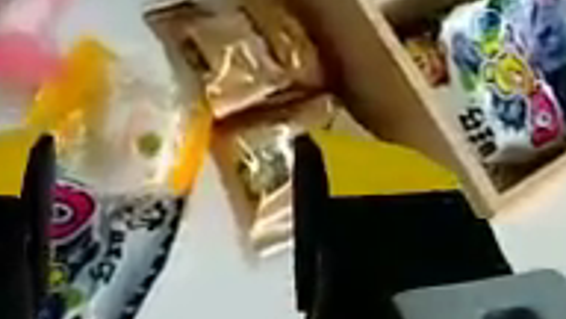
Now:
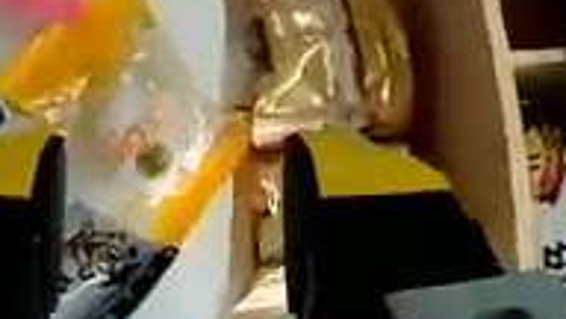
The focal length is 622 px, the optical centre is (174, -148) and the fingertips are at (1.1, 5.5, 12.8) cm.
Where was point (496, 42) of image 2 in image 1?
[362, 0]
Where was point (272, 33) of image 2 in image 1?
[202, 47]
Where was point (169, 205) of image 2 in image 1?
[173, 171]
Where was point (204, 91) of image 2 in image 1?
[169, 93]
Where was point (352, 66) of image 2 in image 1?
[266, 50]
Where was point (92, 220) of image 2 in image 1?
[118, 195]
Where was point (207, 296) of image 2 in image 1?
[226, 228]
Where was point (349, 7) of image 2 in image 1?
[251, 16]
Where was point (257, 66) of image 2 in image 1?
[198, 69]
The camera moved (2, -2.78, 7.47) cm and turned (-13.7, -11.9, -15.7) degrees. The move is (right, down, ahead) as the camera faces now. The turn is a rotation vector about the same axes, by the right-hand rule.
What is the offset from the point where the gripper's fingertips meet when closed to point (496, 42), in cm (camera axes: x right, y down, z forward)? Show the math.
Match in image 1: (362, 0)
Lens distortion: too large to triangulate
Depth ≈ 15.5 cm
Right of the camera ≈ 9.2 cm
Down from the camera ≈ 5.4 cm
From the fingertips = (right, down, depth) − fingertips = (9.2, 5.4, 15.5) − (1.1, 5.5, 12.8) = (8.1, -0.1, 2.7) cm
If I closed now, would that point be between the fingertips? no
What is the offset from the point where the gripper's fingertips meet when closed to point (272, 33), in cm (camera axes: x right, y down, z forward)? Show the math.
Match in image 1: (202, 47)
Lens distortion: small
With the camera's turn undone = (202, 47) rotated by (13.7, 11.9, 15.7) degrees = (296, -86)
Shift in y = -86 − 33 = -119 px
Pixels from centre = -86 − (-148) = 62 px
Depth = (focal length × move down − pixels from centre × move ahead) ÷ shift = (622 × (-2.78) − 62 × 7.47) ÷ (-119) = (-1729.16 − 463.14) ÷ (-119) = -2192.3 ÷ (-119) = 18.4 cm
Right of the camera ≈ 3.0 cm
Down from the camera ≈ 5.6 cm
From the fingertips = (right, down, depth) − fingertips = (3.0, 5.6, 18.4) − (1.1, 5.5, 12.8) = (1.9, 0.1, 5.6) cm
If I closed now, would that point be between the fingertips? no
